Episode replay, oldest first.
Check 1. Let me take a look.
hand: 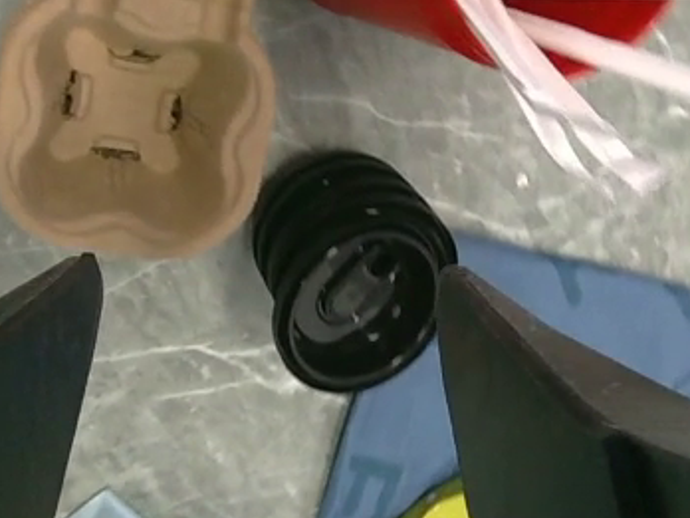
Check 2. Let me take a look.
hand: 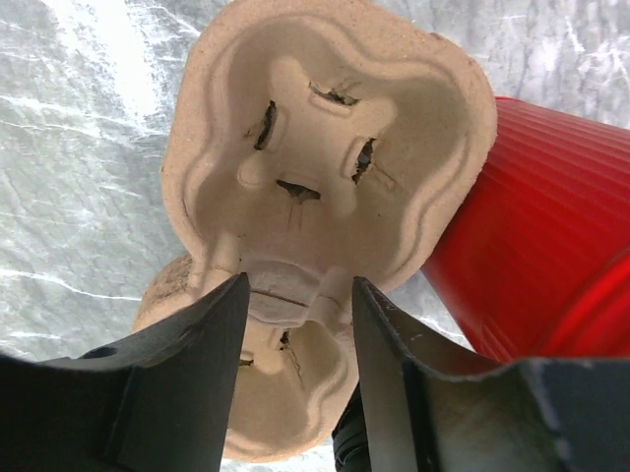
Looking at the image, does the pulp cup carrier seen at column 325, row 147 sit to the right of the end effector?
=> yes
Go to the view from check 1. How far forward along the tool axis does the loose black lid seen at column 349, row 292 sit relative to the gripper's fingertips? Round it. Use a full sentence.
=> Ignoring sideways offset, the loose black lid seen at column 349, row 292 is ahead of the fingertips along the gripper's pointing direction by 12 centimetres.
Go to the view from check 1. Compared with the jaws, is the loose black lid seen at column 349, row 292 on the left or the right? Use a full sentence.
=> Horizontally, the loose black lid seen at column 349, row 292 is offset from the gripper to the right.
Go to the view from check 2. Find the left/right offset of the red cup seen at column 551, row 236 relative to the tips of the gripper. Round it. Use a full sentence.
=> Centering the tool tip on the red cup seen at column 551, row 236 calls for a sideways translation of 7 centimetres to the right.
